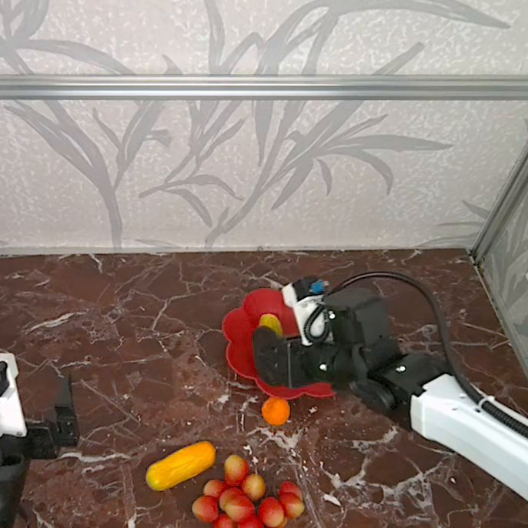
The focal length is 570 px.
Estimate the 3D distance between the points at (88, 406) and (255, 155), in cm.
57.3
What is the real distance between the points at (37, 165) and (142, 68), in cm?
29.2
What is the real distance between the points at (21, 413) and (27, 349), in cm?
48.5
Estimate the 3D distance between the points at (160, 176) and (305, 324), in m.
0.519
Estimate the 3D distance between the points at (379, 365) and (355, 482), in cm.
33.8
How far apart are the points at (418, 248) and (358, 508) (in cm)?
63.4
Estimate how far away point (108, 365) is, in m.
1.055
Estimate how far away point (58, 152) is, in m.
1.086
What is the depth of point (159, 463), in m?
0.900
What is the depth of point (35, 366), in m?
1.051
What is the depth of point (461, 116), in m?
1.040
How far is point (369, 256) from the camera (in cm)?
123.3
